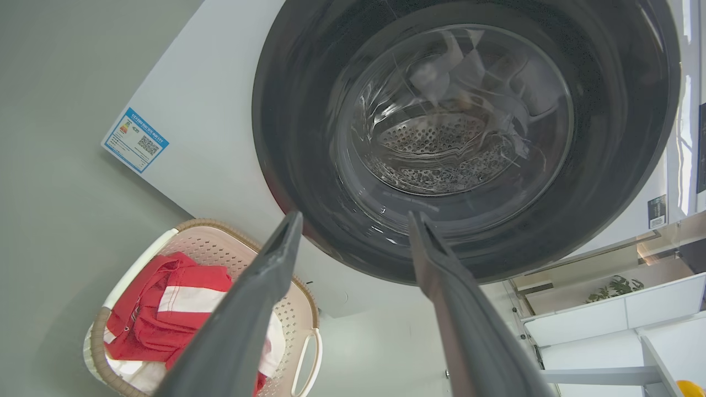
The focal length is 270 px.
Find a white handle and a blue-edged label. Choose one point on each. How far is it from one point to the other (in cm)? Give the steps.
White handle: pixel (170, 233), depth ≈ 36.4 cm
Blue-edged label: pixel (135, 142), depth ≈ 41.8 cm
Gap in the image plane ≈ 17.2 cm
Depth gap = 41.8 - 36.4 = 5.4 cm
Straight-line distance = √(gap in the image plane² + depth gap²) = √(17.2² + 5.4²) = 18.0 cm
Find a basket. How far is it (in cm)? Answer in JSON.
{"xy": [202, 237], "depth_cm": 42.5}
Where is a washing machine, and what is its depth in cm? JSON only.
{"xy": [476, 112], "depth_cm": 34.6}
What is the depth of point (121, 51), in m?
0.536
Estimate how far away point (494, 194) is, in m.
0.406
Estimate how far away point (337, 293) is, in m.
0.591
